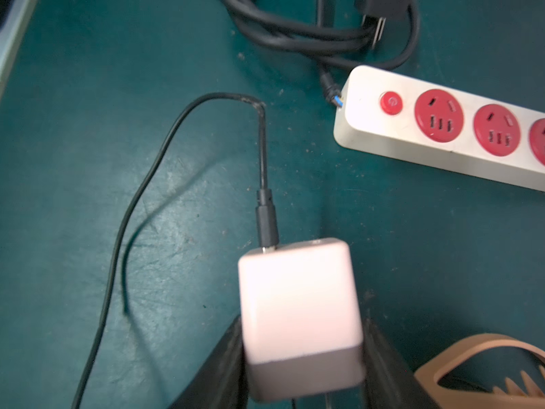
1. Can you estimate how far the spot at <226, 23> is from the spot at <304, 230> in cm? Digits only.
17.3
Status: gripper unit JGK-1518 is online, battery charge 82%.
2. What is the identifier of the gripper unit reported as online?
JGK-1518
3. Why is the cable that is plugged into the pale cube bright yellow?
The cable plugged into the pale cube is black, not bright yellow.
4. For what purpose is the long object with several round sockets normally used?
It is normally used to supply electricity to several devices at once.
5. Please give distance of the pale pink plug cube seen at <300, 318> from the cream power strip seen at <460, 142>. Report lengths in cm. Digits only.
16.5
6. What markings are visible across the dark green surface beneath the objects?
Small specks and scuffs
